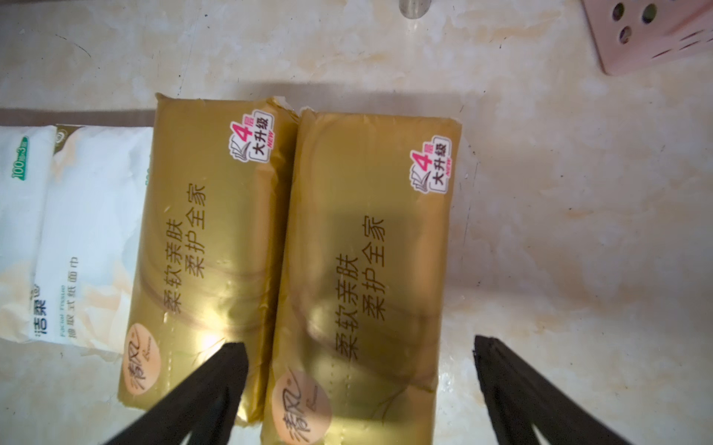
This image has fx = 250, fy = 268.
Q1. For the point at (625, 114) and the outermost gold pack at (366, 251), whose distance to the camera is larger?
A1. I'd go with the point at (625, 114).

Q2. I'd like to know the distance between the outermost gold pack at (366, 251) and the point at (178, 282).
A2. About 3.7 inches, straight-line.

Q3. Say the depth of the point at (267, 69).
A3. The camera is 8.3 inches from the point at (267, 69).

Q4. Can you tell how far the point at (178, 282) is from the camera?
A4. The point at (178, 282) sits about 4.8 inches away.

